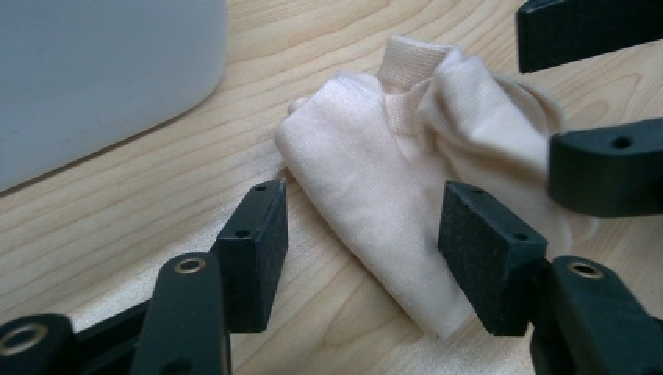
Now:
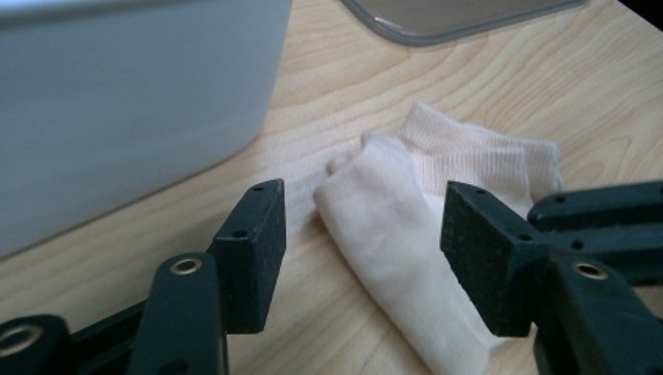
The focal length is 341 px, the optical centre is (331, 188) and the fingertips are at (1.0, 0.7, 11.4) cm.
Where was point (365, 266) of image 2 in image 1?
[334, 210]
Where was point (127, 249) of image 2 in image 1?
[76, 208]
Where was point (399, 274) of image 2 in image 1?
[372, 216]
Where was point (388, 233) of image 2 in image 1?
[358, 174]
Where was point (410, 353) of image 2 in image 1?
[388, 301]
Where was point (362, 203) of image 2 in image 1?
[326, 142]
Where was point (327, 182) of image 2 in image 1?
[286, 122]
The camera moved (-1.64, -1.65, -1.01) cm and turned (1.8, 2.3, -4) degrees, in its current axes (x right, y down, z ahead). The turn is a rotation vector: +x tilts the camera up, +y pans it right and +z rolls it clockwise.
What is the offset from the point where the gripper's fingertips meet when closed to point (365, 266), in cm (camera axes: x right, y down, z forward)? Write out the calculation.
In image 1: (334, 210)
Lens distortion: small
Corrected for the turn = (334, 210) rotated by (-1.8, -2.3, 4) degrees = (318, 220)
Disparity in x = 318 - 365 = -47 px
Pixels from centre = 318 - 331 = -13 px
Depth = (focal length * move right - pixels from centre * move ahead) / disparity = (341 * (-1.64) - (-13) * (-1.01)) / (-47) = (-559.24 - 13.13) / (-47) = -572.37 / (-47) = 12.2 cm
Right of the camera = (x - centre x) * depth / focal length = (365 - 331) * 12.2 / 341 = 1.2 cm
Down from the camera = (y - centre y) * depth / focal length = (266 - 188) * 12.2 / 341 = 2.8 cm
From the fingertips = (right, down, depth) - fingertips = (1.2, 2.8, 12.2) - (1.0, 0.7, 11.4) = (0.2, 2.1, 0.8) cm
Would the fingertips close on that exact spot? no
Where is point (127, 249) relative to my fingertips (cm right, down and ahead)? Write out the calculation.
In image 1: (76, 208)
Lens distortion: small
Corrected for the turn = (76, 208) rotated by (-1.8, -2.3, 4) degrees = (52, 201)
Disparity in x = 52 - 127 = -75 px
Pixels from centre = 52 - 331 = -279 px
Depth = (focal length * move right - pixels from centre * move ahead) / disparity = (341 * (-1.64) - (-279) * (-1.01)) / (-75) = (-559.24 - 281.79) / (-75) = -841.03 / (-75) = 11.2 cm
Right of the camera = (x - centre x) * depth / focal length = (127 - 331) * 11.2 / 341 = -6.7 cm
Down from the camera = (y - centre y) * depth / focal length = (249 - 188) * 11.2 / 341 = 2.0 cm
From the fingertips = (right, down, depth) - fingertips = (-6.7, 2.0, 11.2) - (1.0, 0.7, 11.4) = (-7.7, 1.3, -0.2) cm
Would the fingertips close on that exact spot? no
